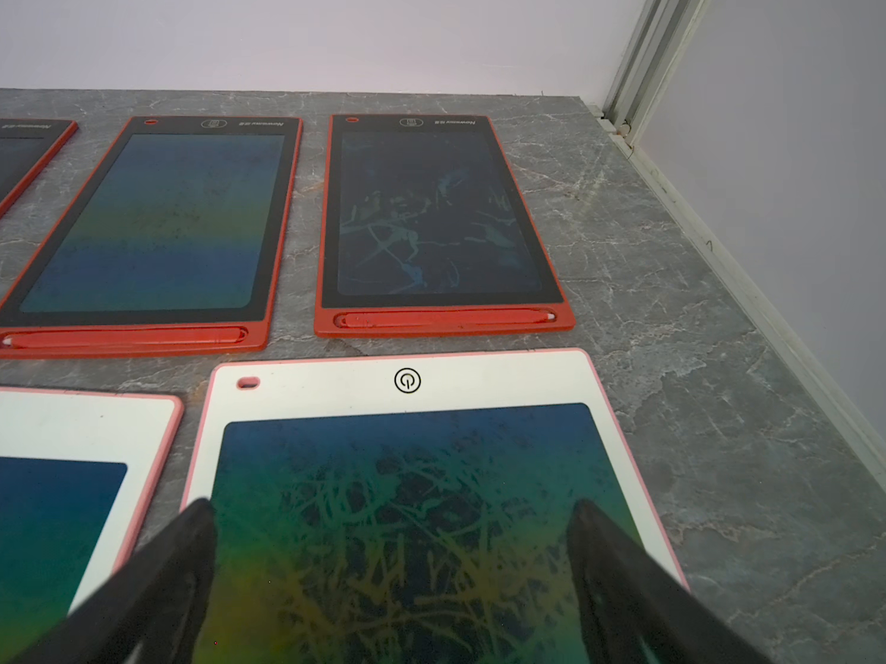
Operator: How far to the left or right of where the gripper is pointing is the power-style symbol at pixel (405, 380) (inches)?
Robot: It comes to 0.3 in right.
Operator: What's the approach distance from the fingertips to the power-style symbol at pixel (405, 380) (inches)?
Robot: Around 3.8 in to go.
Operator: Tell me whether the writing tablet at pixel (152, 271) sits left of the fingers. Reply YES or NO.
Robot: YES.
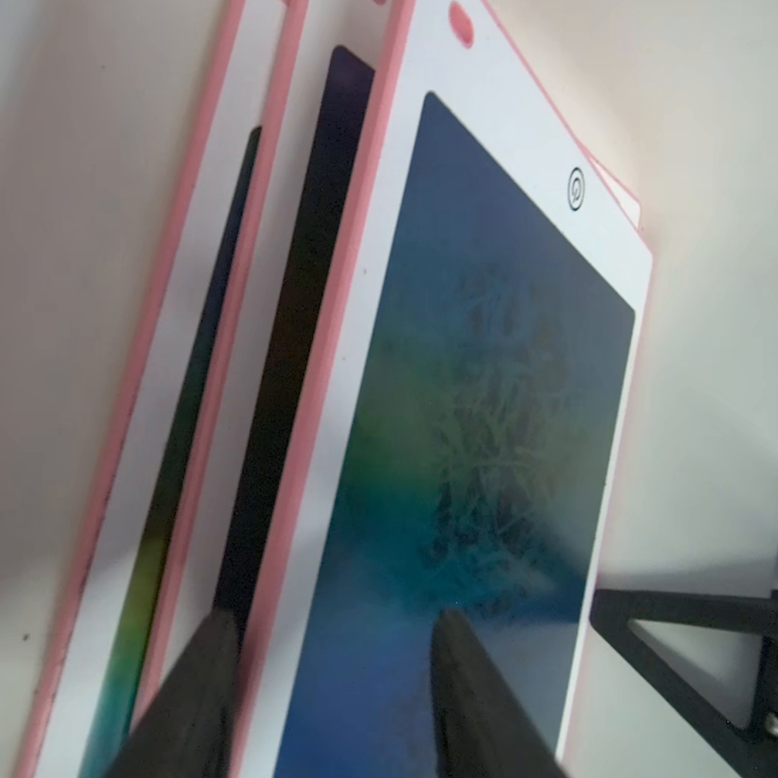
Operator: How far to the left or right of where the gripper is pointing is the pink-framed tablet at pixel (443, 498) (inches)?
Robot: It comes to 1.2 in right.
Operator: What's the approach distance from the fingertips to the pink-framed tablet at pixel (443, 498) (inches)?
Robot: Around 1.5 in to go.
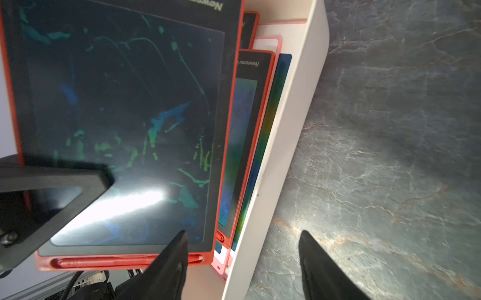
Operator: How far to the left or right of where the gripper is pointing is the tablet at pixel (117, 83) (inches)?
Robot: It comes to 3.1 in left.
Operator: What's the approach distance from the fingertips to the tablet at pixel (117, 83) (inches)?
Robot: Around 1.9 in to go.
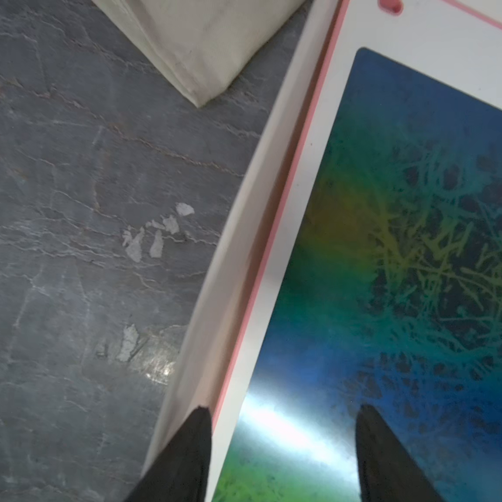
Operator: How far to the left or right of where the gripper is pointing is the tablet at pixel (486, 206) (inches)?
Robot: It comes to 3.7 in right.
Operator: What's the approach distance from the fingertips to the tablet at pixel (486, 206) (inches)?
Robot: Around 2.5 in to go.
